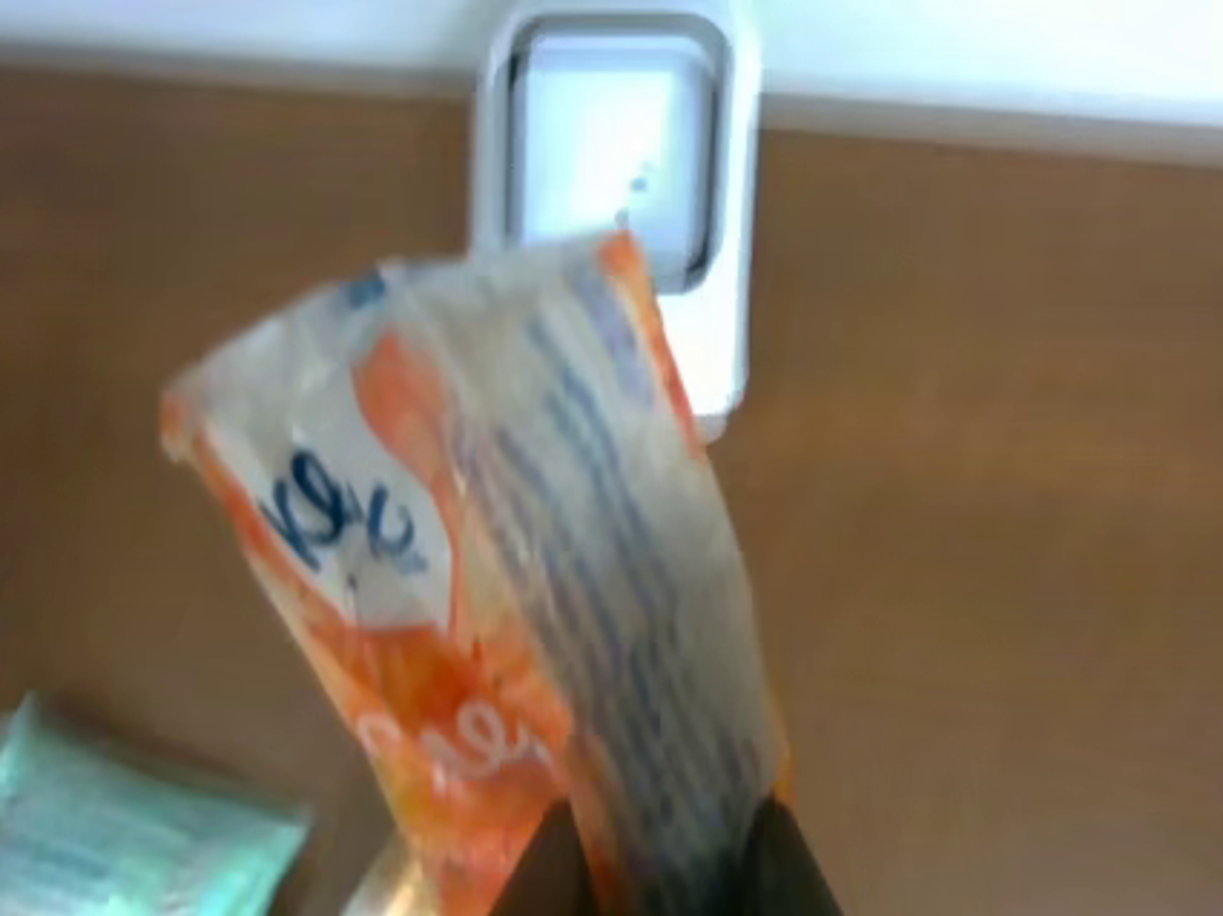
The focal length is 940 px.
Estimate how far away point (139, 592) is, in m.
0.380
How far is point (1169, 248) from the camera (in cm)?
34.5
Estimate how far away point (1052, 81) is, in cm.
35.3
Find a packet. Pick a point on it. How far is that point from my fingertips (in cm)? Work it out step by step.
Where the fingertips would meet: pixel (650, 857), depth: about 9.5 cm
Packet: pixel (434, 435), depth: about 7.6 cm
Forward = object depth - fingertip depth = 7.6 - 9.5 = -1.9 cm
Right of the fingertips: about -1.8 cm
Down from the fingertips: about -4.1 cm
Total distance = sqrt(forward^2 + right^2 + down^2) = sqrt((-1.9)^2 + (-1.8)^2 + (-4.1)^2) = 4.9 cm
